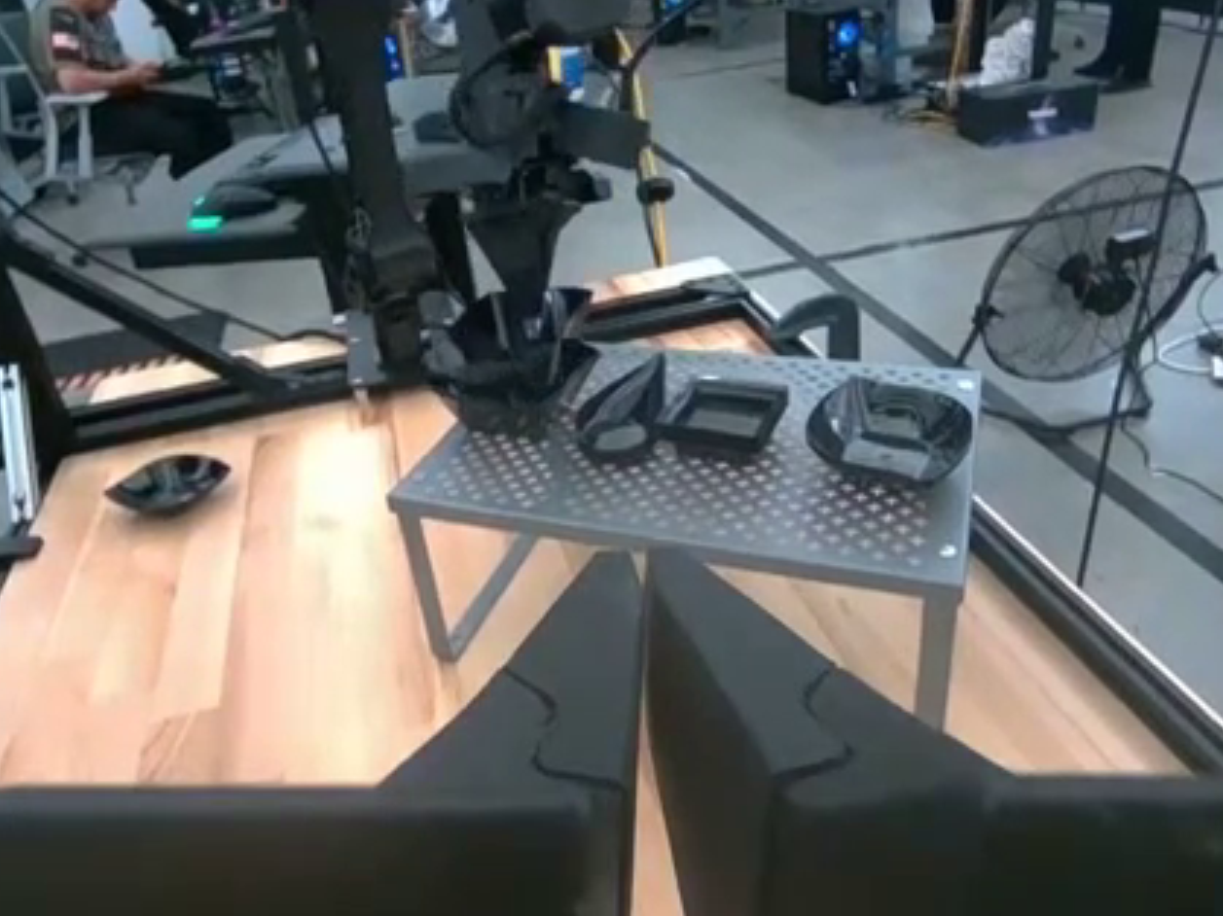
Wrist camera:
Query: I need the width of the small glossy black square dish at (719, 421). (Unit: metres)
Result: 0.063
